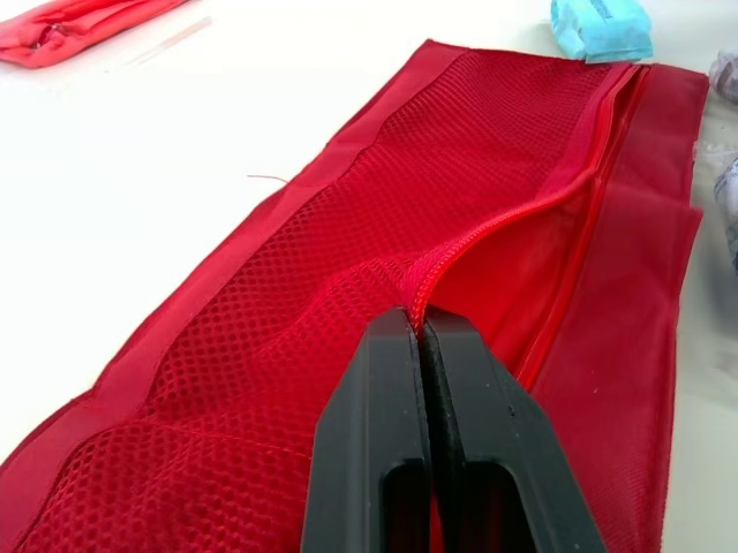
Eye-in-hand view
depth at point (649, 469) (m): 0.114
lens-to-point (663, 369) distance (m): 0.131
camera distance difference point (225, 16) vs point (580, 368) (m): 0.285
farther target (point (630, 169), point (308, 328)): point (630, 169)
